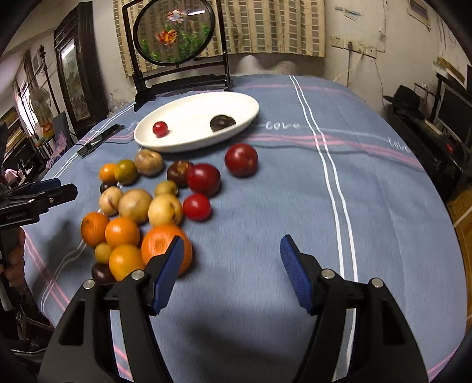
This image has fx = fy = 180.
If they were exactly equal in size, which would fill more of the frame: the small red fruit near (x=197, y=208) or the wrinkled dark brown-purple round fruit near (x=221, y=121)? the small red fruit
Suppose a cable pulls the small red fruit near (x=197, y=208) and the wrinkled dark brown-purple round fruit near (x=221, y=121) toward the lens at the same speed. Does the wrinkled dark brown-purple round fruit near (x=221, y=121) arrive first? no
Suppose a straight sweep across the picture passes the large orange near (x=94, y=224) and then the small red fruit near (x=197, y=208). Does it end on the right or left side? right
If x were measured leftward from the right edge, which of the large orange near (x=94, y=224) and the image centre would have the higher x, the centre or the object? the object
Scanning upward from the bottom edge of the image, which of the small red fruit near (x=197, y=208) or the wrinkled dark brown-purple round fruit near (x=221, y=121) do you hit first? the small red fruit
